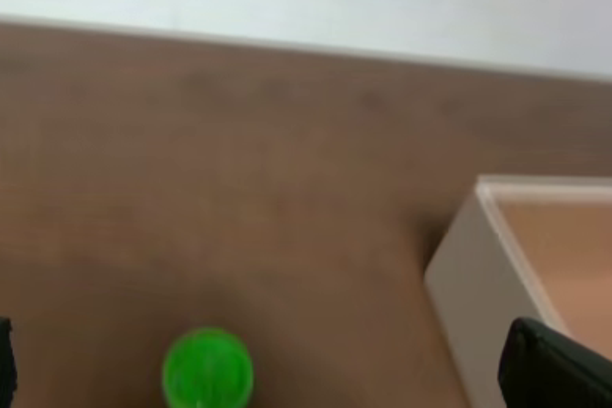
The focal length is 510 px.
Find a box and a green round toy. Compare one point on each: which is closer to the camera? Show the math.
Box: at (609, 257), depth ~ 38.7 cm
Green round toy: at (206, 366), depth ~ 29.4 cm
Depths: 29.4 < 38.7
Closer: green round toy
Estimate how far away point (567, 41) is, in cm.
63.8
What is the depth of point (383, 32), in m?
0.628
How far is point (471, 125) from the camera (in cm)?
55.9
